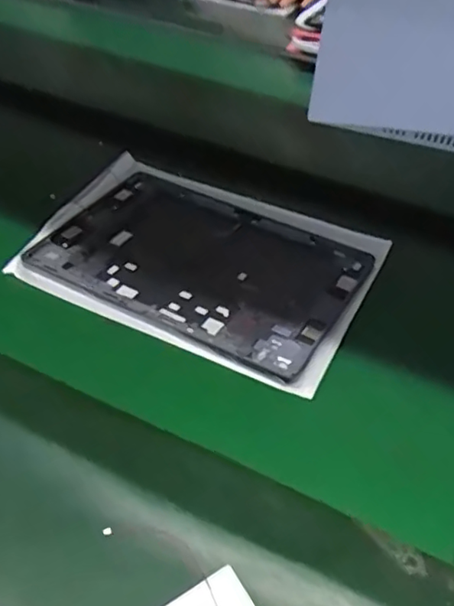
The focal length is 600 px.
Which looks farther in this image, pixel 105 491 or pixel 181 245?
pixel 181 245

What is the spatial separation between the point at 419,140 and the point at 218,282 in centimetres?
19.4

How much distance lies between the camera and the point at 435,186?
86.9 cm

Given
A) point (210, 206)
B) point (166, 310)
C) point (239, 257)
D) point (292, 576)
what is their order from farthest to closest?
point (210, 206) → point (239, 257) → point (166, 310) → point (292, 576)

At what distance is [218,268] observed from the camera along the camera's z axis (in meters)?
0.507

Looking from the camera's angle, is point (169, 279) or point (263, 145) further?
point (263, 145)

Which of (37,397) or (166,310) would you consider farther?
(166,310)

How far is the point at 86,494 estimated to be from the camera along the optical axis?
341mm

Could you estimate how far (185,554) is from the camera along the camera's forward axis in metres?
0.320

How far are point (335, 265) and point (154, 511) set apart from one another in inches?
10.59

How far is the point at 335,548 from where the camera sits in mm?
319

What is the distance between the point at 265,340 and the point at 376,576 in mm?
186

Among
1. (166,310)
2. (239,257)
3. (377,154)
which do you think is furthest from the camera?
(377,154)

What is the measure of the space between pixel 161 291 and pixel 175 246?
0.199 feet

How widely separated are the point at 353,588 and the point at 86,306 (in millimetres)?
284

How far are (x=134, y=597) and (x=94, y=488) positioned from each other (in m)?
0.065

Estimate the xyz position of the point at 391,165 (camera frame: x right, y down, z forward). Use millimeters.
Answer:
(229, -190, 831)

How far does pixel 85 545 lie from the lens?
325mm

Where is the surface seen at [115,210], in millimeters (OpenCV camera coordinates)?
(-103, -86, 565)

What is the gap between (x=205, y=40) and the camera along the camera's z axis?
949 mm

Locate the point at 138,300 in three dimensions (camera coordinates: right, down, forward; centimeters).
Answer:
(-6.9, -0.2, 47.5)

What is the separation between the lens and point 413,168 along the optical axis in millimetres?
844

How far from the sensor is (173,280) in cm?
48.9
